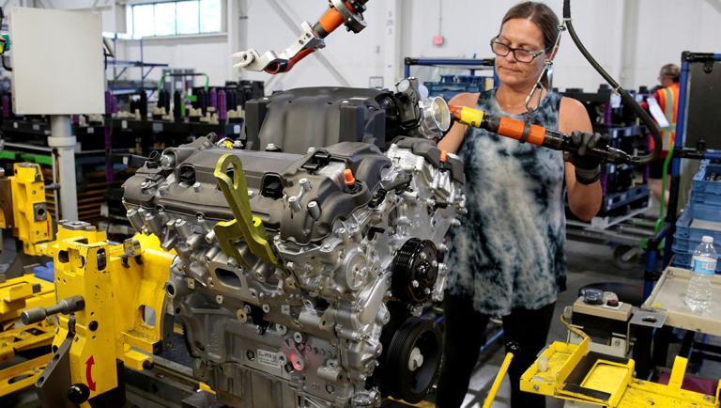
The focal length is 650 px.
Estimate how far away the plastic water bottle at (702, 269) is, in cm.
253.9
